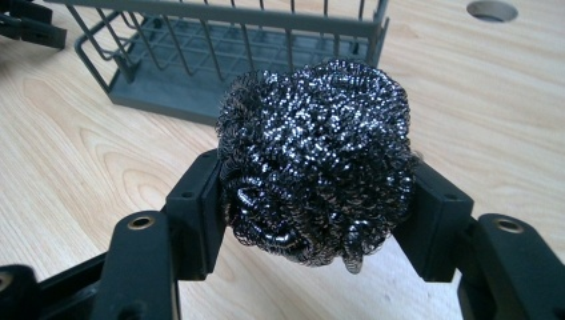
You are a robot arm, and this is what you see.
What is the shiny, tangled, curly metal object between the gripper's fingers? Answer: It is a metal scouring ball.
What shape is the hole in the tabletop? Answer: Round.
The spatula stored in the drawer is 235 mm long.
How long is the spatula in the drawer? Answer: The spatula in the drawer is 235 mm long.
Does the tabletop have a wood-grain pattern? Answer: Yes, the tabletop has a wood-grain pattern.
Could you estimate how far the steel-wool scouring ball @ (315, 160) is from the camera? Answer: Approximately 7.1cm.
